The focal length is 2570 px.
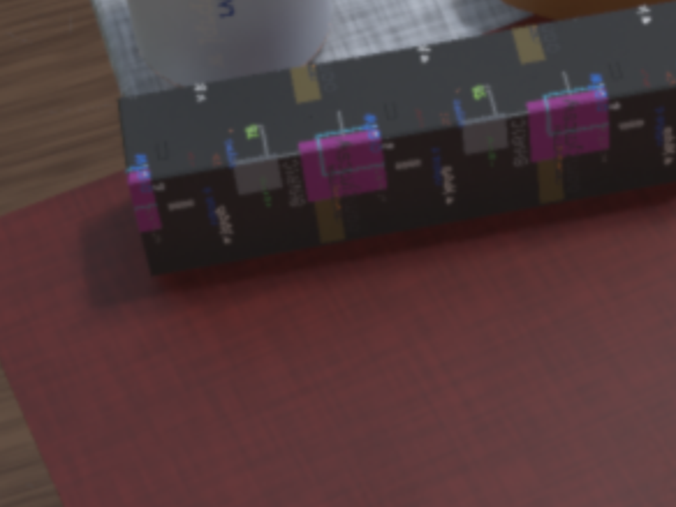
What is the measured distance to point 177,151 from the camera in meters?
0.767

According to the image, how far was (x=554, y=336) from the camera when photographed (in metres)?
0.765

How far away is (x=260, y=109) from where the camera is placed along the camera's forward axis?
2.543ft

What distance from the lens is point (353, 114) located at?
770mm

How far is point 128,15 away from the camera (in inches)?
34.45

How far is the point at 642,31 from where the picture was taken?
2.560 feet

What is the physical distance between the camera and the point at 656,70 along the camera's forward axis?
2.523 feet

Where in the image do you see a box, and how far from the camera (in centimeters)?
(415, 137), 76.5 centimeters
